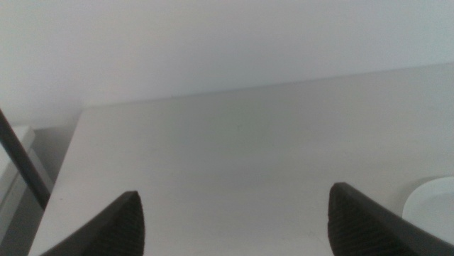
| the dark bar at (11, 144) lateral offset from jaws | Left: 26.9 cm. |
